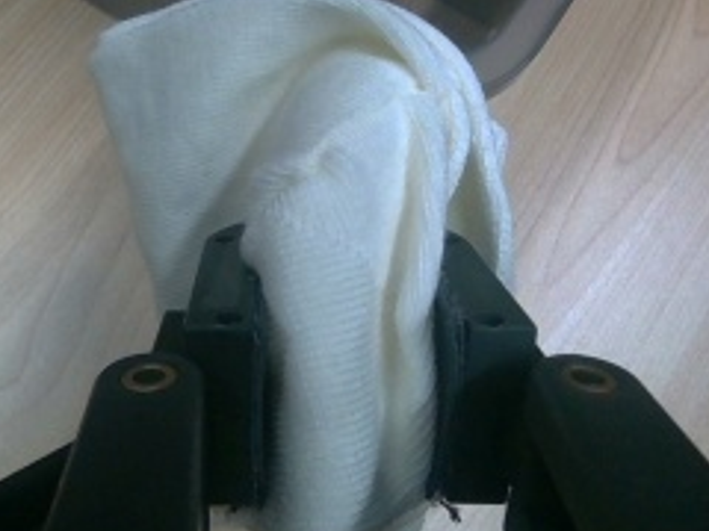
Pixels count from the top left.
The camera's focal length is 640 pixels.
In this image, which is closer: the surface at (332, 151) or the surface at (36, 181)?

The surface at (332, 151).

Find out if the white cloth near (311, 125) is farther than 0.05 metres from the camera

Yes.

